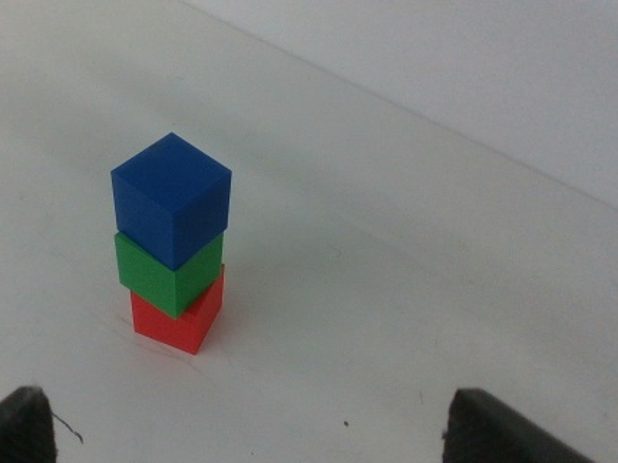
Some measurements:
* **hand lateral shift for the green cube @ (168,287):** Left 39 mm.
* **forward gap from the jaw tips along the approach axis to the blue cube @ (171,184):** 252 mm.
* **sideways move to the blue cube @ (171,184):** Left 34 mm.
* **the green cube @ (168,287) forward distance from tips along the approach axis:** 279 mm.
